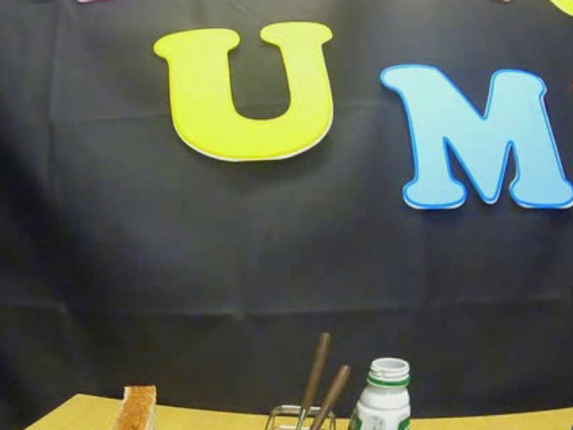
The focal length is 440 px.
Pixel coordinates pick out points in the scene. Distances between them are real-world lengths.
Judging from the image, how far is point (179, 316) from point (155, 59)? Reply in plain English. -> That's roughly 0.555 meters.
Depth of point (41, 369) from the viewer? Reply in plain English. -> It's roughly 0.735 meters from the lens.
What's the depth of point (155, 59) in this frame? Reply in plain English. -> Close to 0.782 meters.
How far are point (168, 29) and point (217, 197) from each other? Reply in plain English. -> About 0.403 meters, straight-line.
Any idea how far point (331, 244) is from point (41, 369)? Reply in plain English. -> About 0.630 meters, straight-line.
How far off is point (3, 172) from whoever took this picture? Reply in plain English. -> About 0.760 meters from the camera.
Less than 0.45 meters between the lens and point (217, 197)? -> no
